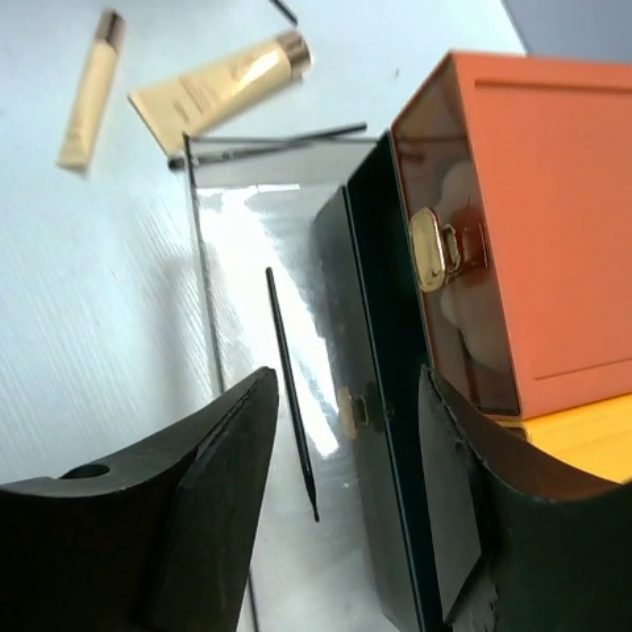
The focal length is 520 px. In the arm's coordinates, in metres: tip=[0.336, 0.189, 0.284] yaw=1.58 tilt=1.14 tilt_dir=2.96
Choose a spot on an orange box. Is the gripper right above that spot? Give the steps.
Orange box: pixel (598, 207)
Where the gripper would land: (226, 414)
Gap right in the picture ≈ 0.136 m
Gap up in the picture ≈ 0.091 m
Picture right, in the arm's axes = (cos(yaw), sin(yaw)) = (cos(1.58), sin(1.58)) = (-0.009, 1.000)
Picture up, in the arm's axes = (-sin(yaw), cos(yaw)) = (-1.000, -0.009)
Move = gap right × picture right + gap up × picture up = 0.136 × (-0.009, 1.000) + 0.091 × (-1.000, -0.009) = (-0.092, 0.135) m
New position = tip + move = (0.336, 0.189) + (-0.092, 0.135) = (0.244, 0.324) m
Length of the move = √((-0.092)² + 0.135²) = 0.163 m
Lined up (within 0.02 m)? 0.163 ≥ 0.02, so no
